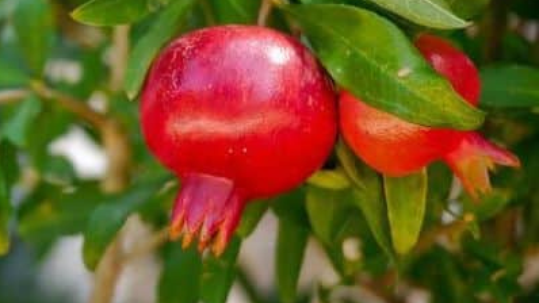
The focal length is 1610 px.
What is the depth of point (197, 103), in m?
0.405
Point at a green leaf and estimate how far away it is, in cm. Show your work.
Pixel: (382, 66)
Opposite edges: (291, 6), (476, 127)
Size in the image = sqrt((476 - 291)**2 + (127 - 6)**2) = 221 px
Actual size ~ 5.6 cm
Depth = focal length * actual size / size in the image = 1610 * 5.6 / 221 = 40.8 cm
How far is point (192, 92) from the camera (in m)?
0.407
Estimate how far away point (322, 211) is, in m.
0.468
